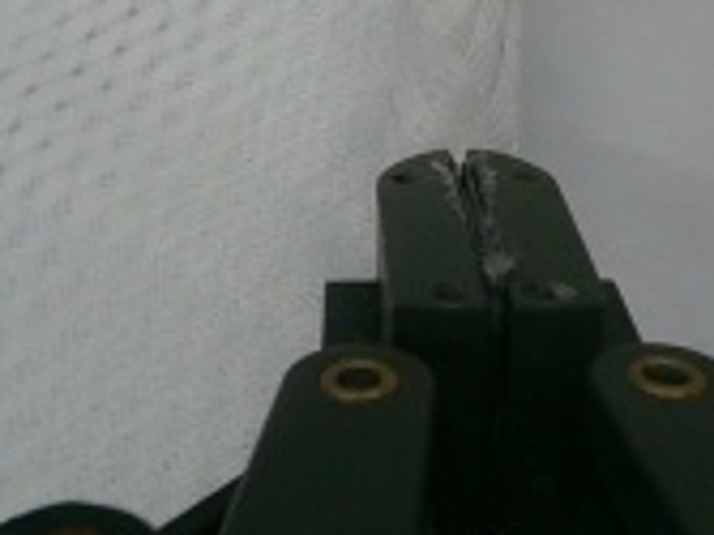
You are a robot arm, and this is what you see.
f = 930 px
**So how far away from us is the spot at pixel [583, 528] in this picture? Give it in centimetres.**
7.7

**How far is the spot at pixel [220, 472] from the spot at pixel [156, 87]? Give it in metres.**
0.063

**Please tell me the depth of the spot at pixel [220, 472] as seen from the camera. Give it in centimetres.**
12.7

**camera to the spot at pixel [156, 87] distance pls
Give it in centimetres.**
15.1

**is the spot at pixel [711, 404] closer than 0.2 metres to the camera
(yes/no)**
Yes.

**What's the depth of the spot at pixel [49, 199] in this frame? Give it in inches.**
5.8

